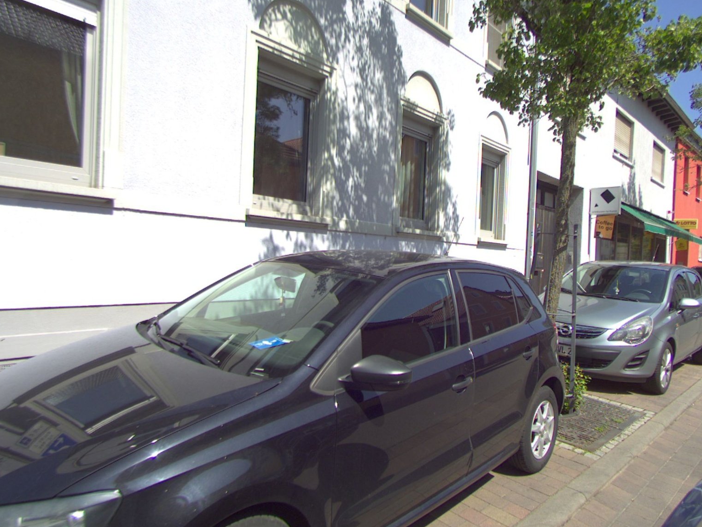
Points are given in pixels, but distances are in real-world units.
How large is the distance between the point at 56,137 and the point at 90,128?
279 mm

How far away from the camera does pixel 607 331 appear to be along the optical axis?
517cm

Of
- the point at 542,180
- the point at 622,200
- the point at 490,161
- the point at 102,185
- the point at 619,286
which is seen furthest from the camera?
the point at 622,200

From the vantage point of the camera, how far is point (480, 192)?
9373mm

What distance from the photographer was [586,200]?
1225cm

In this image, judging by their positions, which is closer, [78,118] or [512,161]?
[78,118]

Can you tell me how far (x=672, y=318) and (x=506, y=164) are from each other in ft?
15.4

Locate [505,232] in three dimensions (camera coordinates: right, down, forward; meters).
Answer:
(3.12, -0.59, 9.30)

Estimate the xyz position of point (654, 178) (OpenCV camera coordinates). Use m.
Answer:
(11.16, -2.99, 17.07)

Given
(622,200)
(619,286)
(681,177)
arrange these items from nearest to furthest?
(619,286) < (622,200) < (681,177)

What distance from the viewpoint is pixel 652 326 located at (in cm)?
517

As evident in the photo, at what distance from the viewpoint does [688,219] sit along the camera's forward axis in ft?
62.8

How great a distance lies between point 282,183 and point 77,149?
132 inches

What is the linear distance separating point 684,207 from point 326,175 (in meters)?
20.8

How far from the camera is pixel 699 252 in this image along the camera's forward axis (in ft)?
73.9

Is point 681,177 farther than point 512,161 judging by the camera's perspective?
Yes

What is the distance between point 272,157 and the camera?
682 centimetres

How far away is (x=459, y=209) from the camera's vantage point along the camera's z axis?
7.94 metres

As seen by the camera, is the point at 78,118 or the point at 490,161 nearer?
the point at 78,118

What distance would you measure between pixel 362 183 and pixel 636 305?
11.8 ft

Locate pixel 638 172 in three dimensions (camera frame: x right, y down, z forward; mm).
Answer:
(9687, -2935, 15606)

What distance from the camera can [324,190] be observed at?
18.6ft

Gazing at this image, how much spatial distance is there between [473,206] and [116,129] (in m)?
6.09
